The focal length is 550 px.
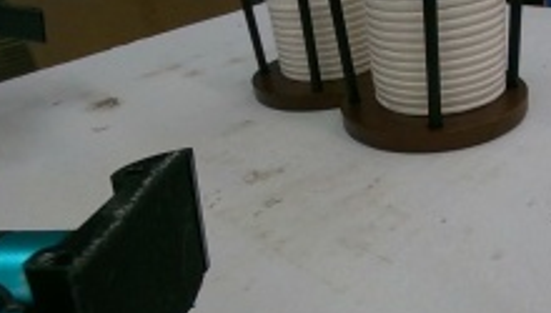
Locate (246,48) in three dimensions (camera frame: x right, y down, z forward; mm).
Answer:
(-23, -98, 522)

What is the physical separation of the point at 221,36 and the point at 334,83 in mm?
251

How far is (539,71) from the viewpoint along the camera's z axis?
336 mm

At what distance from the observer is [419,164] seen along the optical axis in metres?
0.263

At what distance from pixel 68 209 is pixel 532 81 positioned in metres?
0.275

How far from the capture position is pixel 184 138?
0.357m

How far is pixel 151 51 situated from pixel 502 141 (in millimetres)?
398

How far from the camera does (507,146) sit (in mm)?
258

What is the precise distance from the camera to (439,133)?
0.869 feet

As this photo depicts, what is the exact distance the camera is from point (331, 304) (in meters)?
0.189

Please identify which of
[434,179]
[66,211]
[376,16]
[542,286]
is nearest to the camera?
[542,286]

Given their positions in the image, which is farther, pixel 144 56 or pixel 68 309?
pixel 144 56

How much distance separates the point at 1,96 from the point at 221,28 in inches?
8.41

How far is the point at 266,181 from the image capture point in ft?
0.927

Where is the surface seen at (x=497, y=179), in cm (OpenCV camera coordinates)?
(10.0, 1.0, 23.5)

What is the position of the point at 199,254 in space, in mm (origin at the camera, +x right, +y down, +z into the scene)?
(-14, 19, 110)

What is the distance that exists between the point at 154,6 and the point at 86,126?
168.4 centimetres

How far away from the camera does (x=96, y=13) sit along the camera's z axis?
6.290ft

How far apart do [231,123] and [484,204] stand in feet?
0.616

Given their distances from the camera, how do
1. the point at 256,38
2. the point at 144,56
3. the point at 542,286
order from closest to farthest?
1. the point at 542,286
2. the point at 256,38
3. the point at 144,56

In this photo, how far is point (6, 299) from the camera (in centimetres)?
8.0

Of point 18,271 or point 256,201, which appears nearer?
point 18,271

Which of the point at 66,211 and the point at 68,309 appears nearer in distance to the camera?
the point at 68,309
